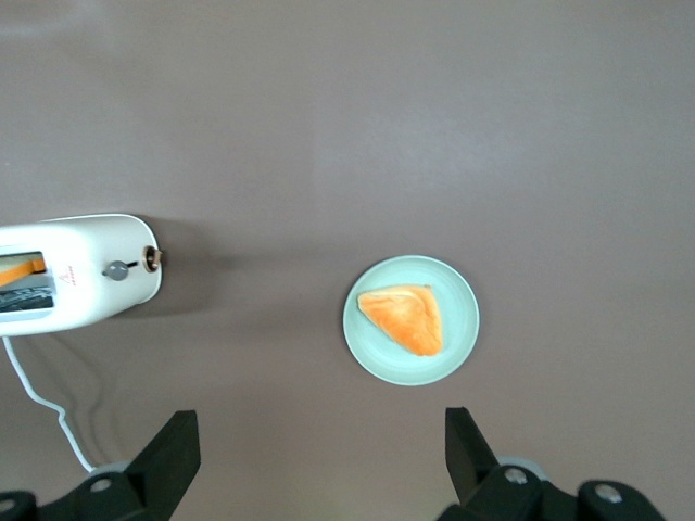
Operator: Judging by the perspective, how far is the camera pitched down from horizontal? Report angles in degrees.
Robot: 80
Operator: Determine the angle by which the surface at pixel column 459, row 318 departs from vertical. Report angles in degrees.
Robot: 85
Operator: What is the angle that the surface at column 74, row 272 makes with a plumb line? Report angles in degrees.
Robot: 85
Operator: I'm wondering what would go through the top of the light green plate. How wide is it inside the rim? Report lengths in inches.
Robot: 7
